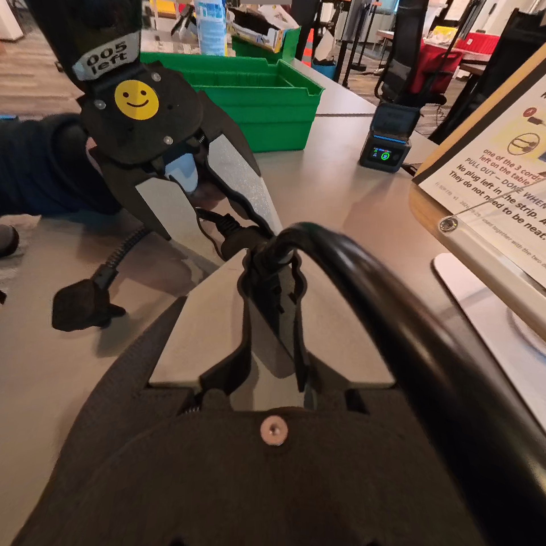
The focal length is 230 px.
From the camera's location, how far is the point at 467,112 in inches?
63.07

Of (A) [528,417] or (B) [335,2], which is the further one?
(B) [335,2]

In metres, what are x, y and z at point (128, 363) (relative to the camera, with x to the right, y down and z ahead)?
(-0.043, 0.027, 0.068)

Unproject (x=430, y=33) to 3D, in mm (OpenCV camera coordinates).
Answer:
(1453, -2206, 2114)

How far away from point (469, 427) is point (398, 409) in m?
0.027

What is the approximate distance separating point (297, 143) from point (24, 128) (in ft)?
1.252

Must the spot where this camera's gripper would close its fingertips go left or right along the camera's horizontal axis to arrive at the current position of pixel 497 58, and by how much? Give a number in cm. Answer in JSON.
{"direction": "right", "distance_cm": 138.1}

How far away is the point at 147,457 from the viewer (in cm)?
4.5

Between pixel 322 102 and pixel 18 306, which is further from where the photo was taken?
pixel 322 102

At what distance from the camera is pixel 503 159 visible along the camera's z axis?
0.177 metres

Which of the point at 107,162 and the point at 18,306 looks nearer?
the point at 107,162

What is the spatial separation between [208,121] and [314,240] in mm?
155

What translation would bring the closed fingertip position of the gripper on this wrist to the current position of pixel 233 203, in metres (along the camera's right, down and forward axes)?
(-0.036, -0.050, 0.059)

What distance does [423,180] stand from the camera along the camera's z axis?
0.711 ft

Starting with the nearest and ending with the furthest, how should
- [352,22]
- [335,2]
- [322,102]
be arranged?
[322,102]
[352,22]
[335,2]

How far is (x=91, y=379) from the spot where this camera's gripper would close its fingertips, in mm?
168

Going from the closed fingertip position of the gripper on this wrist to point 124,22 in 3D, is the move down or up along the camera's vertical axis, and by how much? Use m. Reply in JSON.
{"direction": "up", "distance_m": 0.104}

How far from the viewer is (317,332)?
7.8 centimetres

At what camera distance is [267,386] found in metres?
0.183

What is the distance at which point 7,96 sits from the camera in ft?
7.617

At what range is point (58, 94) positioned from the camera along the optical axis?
2.493m

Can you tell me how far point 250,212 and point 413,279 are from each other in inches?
8.28

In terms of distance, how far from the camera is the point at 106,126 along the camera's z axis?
0.474 feet

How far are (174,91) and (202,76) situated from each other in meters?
0.427

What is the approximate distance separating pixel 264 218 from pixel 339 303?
0.105 m

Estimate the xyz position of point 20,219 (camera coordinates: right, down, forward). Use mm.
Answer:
(-1319, -280, 1197)

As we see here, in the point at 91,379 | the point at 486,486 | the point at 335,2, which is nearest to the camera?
the point at 486,486
